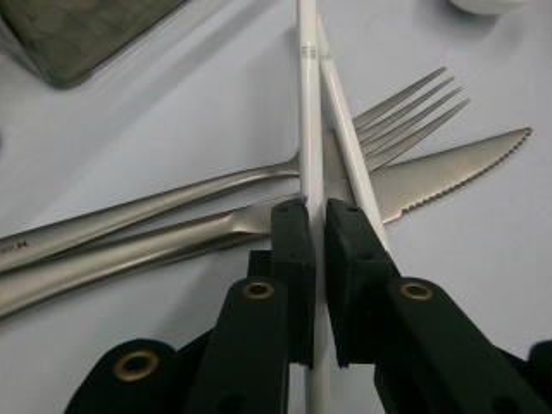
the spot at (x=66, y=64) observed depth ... 14.3 centimetres
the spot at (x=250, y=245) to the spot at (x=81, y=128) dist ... 8.2 centimetres
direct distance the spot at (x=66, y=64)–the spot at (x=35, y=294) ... 8.7 centimetres
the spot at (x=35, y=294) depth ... 11.3 centimetres
